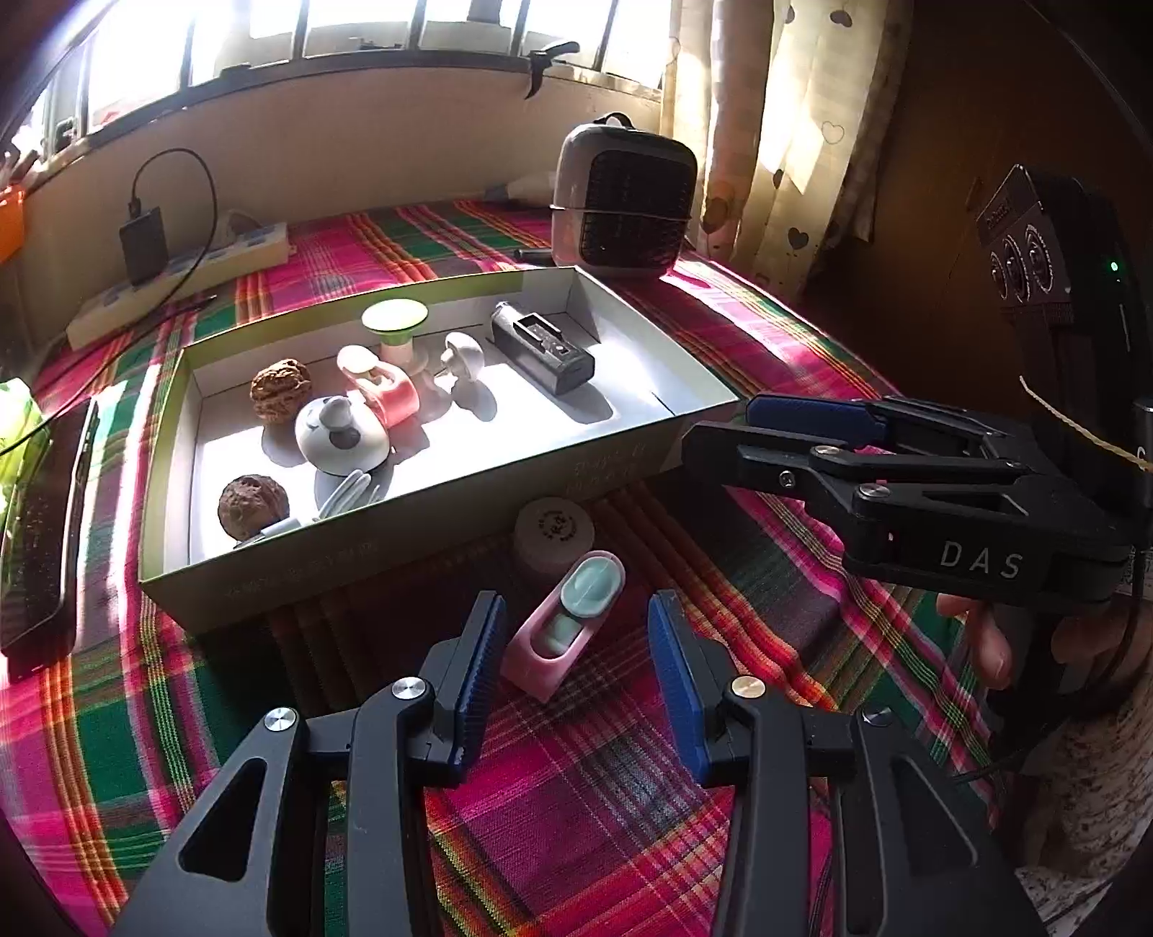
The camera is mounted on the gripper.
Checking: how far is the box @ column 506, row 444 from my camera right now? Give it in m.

approximately 0.193m

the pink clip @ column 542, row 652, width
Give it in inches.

approximately 0.7in

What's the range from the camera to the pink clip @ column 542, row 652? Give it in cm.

approximately 11.6cm

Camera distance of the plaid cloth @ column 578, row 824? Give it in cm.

approximately 10.2cm

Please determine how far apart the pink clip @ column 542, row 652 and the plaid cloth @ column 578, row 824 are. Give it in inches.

approximately 2.2in

